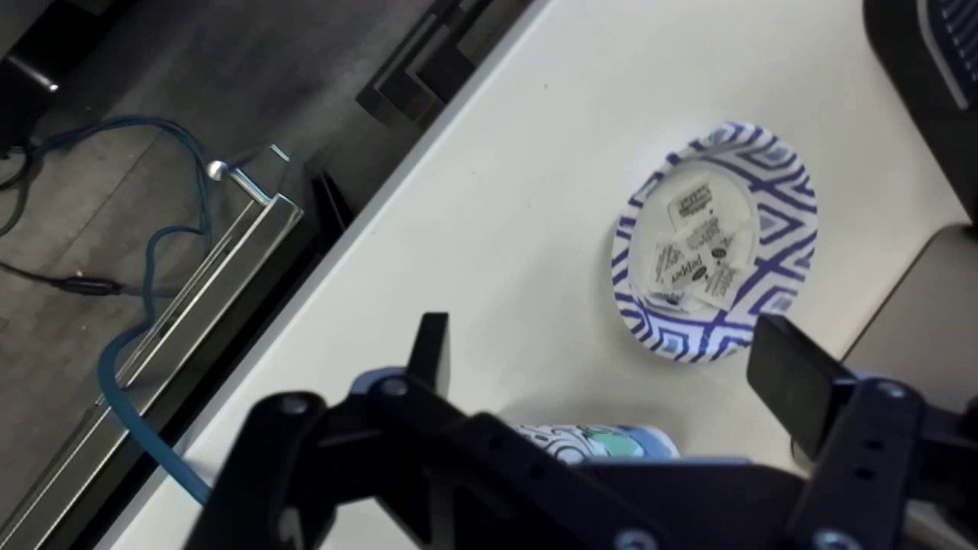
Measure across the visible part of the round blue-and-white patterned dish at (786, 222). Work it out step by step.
Actual size ≈ 14.8 cm
Opposite edges: (635, 337), (796, 155)
Size in the image = √((796 − 635)² + (337 − 155)²) = 243 px
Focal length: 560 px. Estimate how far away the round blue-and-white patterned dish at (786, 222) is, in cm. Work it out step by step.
Distance = focal length × actual size ÷ size in the image = 560 × 14.8 ÷ 243 = 34.1 cm
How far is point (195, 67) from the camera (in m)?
1.025
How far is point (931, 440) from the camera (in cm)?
11.0
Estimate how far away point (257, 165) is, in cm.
109.6
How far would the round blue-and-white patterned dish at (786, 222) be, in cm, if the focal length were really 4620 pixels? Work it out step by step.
Distance = focal length × actual size ÷ size in the image = 4620 × 14.8 ÷ 243 = 281.4 cm
